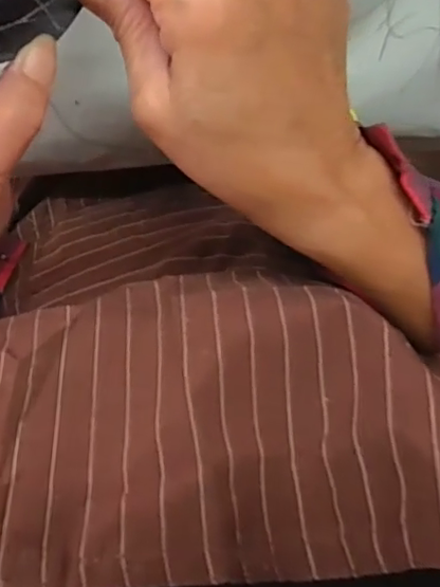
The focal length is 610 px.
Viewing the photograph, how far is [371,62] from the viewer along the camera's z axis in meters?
0.33

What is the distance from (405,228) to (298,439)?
0.277 ft

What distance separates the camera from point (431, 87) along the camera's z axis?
33.4 cm

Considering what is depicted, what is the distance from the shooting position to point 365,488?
0.19 meters

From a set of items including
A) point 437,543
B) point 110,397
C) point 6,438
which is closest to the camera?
point 437,543

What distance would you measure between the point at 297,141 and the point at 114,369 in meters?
0.10

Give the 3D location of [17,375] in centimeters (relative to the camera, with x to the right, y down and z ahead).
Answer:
(-6.8, 2.7, 20.1)

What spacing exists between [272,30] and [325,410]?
0.12m

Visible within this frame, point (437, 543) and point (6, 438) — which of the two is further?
point (6, 438)

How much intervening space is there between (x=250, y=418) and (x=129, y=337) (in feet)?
0.17

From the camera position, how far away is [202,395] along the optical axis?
19.9 centimetres

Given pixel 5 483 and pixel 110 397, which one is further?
pixel 110 397

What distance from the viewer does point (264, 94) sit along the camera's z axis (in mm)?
189

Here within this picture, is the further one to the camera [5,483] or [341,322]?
[341,322]

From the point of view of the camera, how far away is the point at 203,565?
0.580 feet

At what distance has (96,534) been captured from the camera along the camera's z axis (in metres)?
0.18

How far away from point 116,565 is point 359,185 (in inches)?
5.67

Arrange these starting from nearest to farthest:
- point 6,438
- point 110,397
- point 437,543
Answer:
point 437,543 < point 6,438 < point 110,397

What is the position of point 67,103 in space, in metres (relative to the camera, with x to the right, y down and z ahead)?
(-0.083, -0.104, 0.316)

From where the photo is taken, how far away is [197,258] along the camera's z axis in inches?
12.45

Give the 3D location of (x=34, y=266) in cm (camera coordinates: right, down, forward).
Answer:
(-11.0, -1.7, 35.1)

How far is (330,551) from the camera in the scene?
190mm

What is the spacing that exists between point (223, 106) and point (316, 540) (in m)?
0.13
